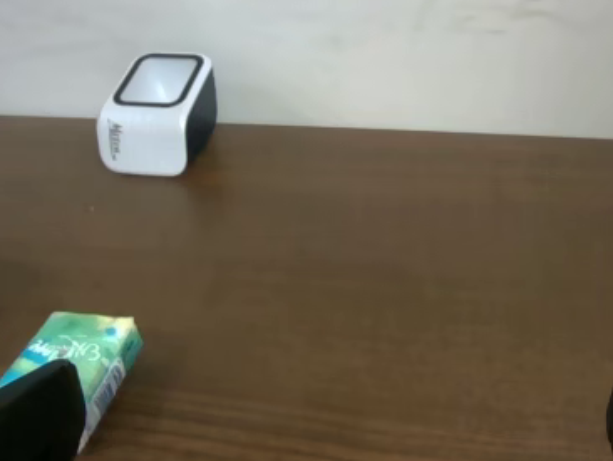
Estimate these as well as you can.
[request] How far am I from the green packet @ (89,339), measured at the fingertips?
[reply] Approximately 24.8 centimetres.
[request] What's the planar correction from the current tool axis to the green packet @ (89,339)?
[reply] Left 14.0 centimetres, down 12.4 centimetres.
